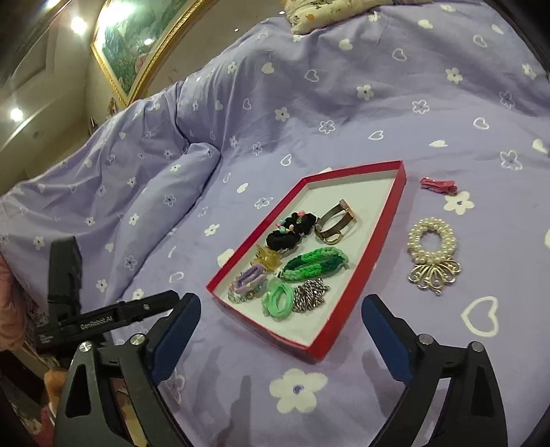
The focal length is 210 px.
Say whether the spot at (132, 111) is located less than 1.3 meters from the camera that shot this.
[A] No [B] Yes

B

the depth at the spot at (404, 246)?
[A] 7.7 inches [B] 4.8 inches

A

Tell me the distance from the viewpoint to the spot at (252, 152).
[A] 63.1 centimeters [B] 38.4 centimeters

A

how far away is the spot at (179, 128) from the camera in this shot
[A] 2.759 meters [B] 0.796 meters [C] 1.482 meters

B

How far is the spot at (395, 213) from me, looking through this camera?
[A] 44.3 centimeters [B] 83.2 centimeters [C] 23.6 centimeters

C

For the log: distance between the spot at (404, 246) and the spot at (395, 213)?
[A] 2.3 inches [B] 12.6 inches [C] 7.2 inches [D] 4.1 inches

A

